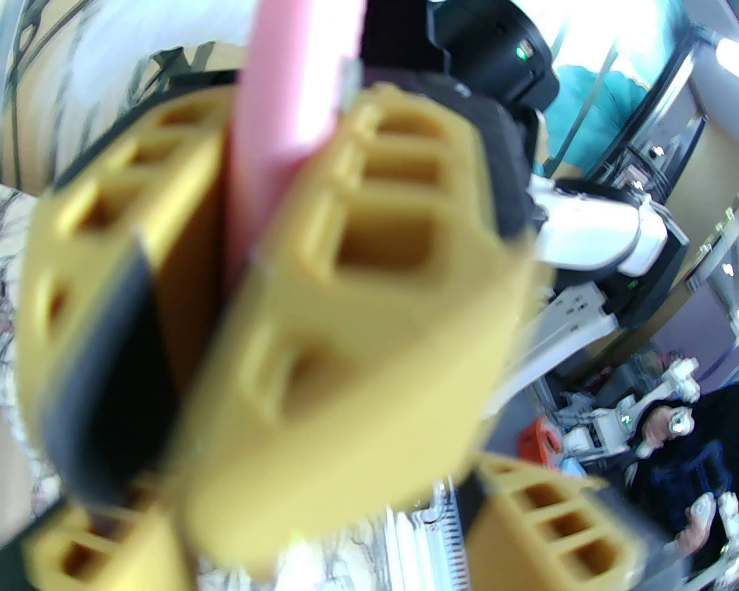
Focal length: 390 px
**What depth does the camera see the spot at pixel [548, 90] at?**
About 12.9 cm.

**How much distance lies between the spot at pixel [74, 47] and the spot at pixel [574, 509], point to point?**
Around 63.6 cm, point to point.

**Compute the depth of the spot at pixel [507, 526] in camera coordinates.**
Estimated at 6.1 cm.

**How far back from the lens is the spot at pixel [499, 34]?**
Roughly 11.3 cm.

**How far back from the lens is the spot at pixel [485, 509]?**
Roughly 7.3 cm.

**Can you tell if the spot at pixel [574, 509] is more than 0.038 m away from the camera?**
yes

